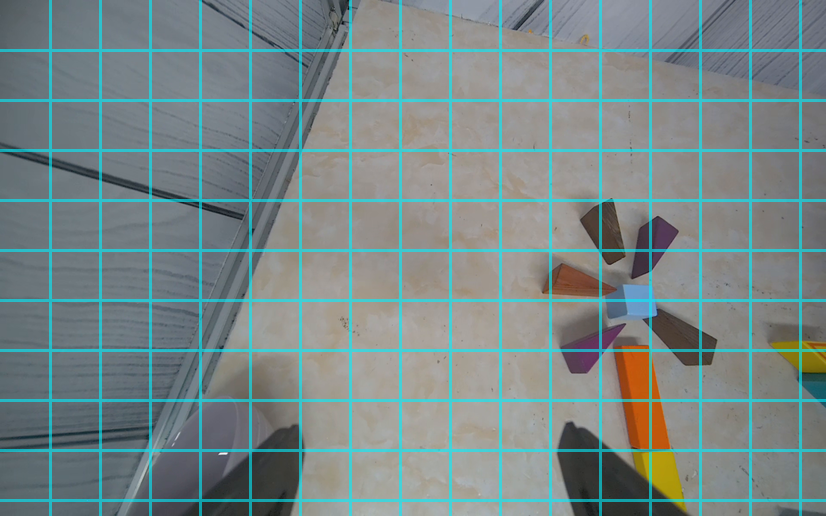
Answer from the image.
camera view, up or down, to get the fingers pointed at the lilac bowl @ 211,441 down
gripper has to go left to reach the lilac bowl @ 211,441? Yep.
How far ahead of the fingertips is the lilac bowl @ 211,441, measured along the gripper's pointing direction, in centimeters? 10.0
